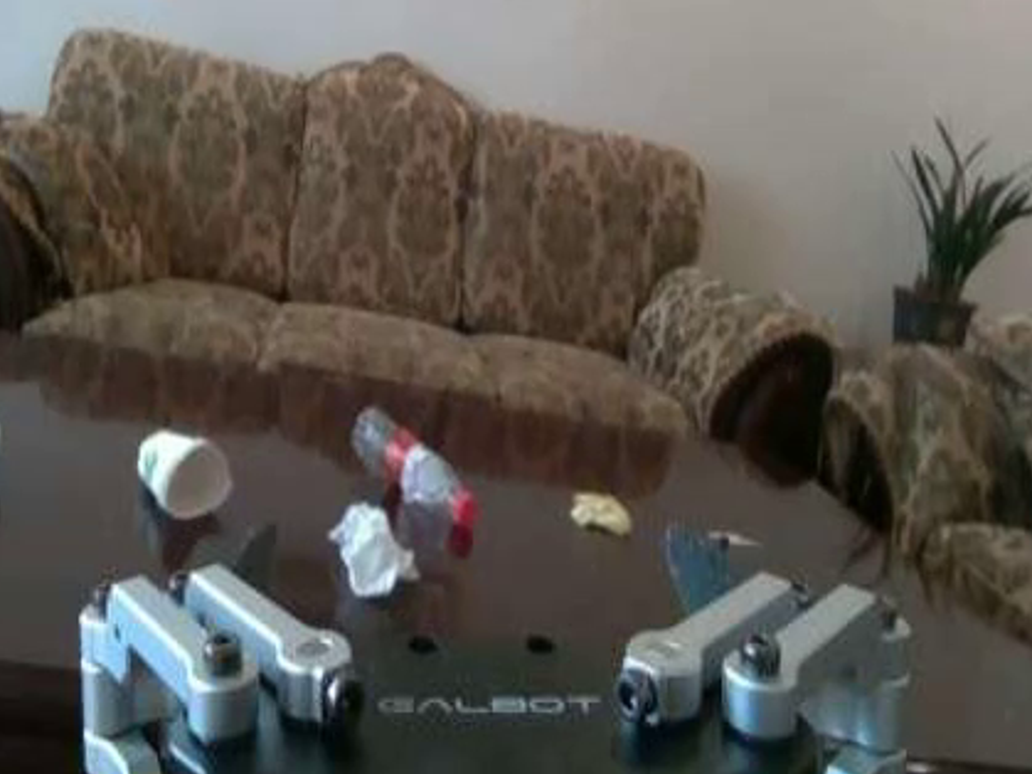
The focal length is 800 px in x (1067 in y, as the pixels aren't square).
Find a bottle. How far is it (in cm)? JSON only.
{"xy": [395, 454], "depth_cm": 109.7}
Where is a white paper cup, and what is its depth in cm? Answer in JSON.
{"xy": [181, 467], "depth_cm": 90.9}
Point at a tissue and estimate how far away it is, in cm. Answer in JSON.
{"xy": [378, 563], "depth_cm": 84.6}
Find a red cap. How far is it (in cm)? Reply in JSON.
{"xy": [466, 509], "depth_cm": 103.4}
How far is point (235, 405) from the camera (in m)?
1.300
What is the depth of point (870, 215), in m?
2.981
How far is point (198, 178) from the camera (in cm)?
243.4
